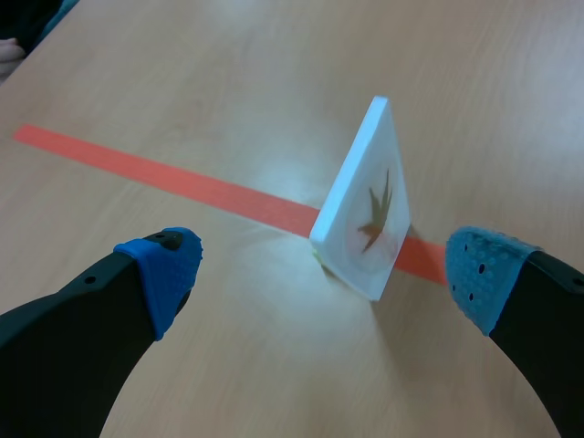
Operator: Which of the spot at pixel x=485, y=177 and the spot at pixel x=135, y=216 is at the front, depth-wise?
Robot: The spot at pixel x=485, y=177.
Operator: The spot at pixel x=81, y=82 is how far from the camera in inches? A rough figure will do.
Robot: 14 inches.
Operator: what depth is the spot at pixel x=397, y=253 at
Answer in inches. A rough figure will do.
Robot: 7 inches.
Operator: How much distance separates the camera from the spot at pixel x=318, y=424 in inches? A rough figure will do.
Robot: 6 inches.
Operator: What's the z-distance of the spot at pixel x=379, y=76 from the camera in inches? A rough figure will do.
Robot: 10 inches.
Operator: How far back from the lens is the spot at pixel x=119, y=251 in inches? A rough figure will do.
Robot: 4 inches.
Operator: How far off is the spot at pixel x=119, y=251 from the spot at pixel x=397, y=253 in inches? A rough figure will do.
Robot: 5 inches.
